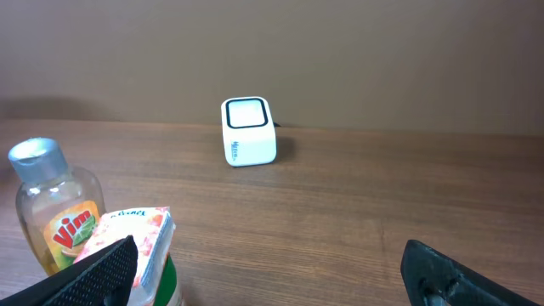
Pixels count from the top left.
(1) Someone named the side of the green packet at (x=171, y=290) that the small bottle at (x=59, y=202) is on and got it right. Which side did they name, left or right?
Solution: left
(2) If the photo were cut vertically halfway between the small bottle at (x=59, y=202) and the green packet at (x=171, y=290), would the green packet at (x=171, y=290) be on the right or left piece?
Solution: right
